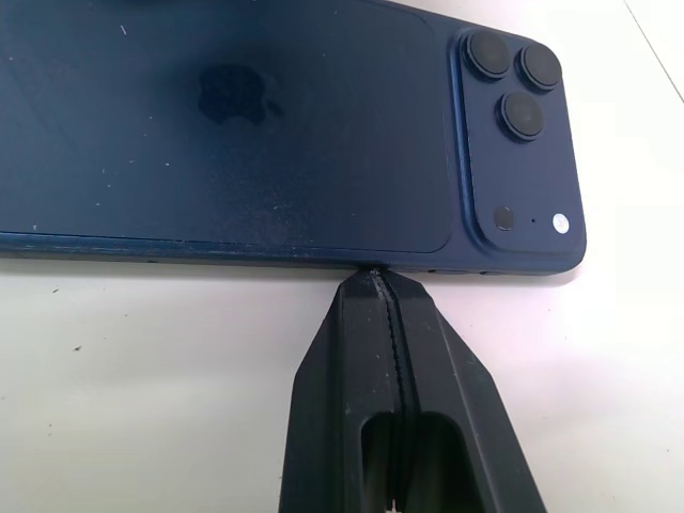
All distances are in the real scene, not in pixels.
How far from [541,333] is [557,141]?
56 mm

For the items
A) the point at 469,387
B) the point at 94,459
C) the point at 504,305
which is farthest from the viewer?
the point at 504,305

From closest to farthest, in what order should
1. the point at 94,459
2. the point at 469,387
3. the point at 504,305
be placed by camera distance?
the point at 469,387 → the point at 94,459 → the point at 504,305

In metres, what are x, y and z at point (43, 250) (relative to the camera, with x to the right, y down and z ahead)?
(-0.054, -0.001, 0.077)

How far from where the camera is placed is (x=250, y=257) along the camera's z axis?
8.7cm

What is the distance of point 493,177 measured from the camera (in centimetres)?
10.9

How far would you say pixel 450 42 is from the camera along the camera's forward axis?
116 mm

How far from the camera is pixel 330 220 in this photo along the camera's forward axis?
0.303 ft

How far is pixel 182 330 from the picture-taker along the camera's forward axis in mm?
92

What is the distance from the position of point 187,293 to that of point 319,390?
4.5 centimetres

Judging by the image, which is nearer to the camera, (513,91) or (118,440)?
(118,440)

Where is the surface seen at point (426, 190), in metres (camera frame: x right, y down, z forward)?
(0.022, -0.016, 0.102)

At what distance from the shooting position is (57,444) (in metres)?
0.083

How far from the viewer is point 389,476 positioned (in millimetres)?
60

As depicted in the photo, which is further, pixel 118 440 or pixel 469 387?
pixel 118 440

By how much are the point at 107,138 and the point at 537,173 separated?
10.6 centimetres

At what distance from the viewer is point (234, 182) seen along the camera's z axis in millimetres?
88

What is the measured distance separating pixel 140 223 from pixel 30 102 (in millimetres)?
32

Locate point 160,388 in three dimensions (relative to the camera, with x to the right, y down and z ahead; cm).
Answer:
(-3.7, 2.8, 8.9)

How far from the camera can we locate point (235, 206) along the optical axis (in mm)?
87

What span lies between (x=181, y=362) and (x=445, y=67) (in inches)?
3.94

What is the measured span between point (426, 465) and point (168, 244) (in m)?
0.060

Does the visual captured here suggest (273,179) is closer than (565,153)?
Yes
